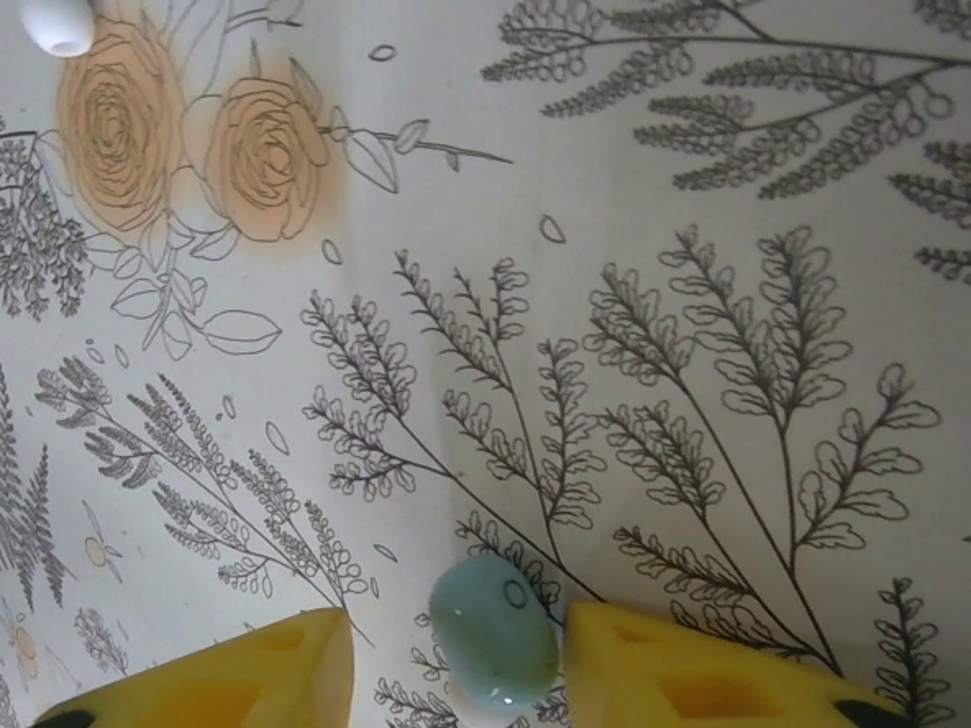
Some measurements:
Find the gripper displacement, left-right and up-down in the camera view, that aligns it with the flower-printed table cover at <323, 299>. Left: 2.2 centimeters / up: 4.1 centimeters
How far above or below the gripper's pointing line does the tiny pale blue plastic earbud at <491, 627> sit in the in-hand camera? Up: 0.3 centimeters
Side offset from my fingertips to the tiny pale blue plastic earbud at <491, 627>? Right: 0.5 centimeters
In the direction the gripper is pointing, how far off is the flower-printed table cover? Roughly 3.3 centimeters
